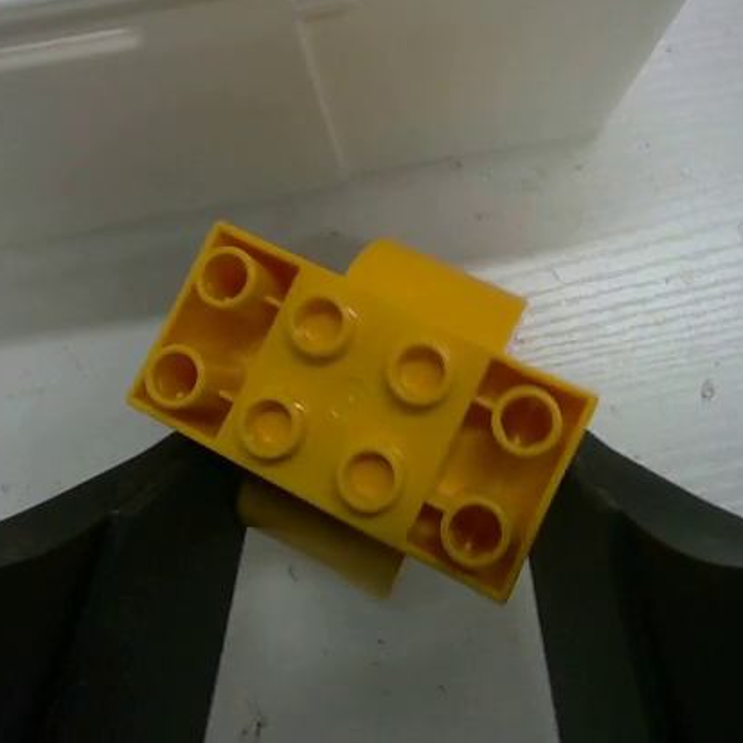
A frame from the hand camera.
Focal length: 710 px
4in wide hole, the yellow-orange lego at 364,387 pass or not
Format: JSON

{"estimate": true}

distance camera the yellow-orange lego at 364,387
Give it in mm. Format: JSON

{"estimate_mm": 101}

